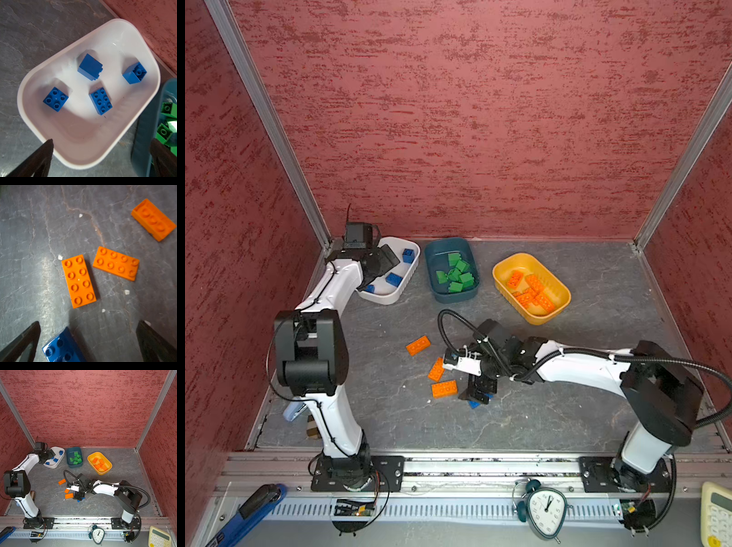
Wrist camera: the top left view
To line the gripper up with the white tub at (20,98), it should move 0.102 m to the left and 0.019 m up.
The forward distance from the fingertips along the gripper's axis to the white tub at (20,98) is 0.048 m.
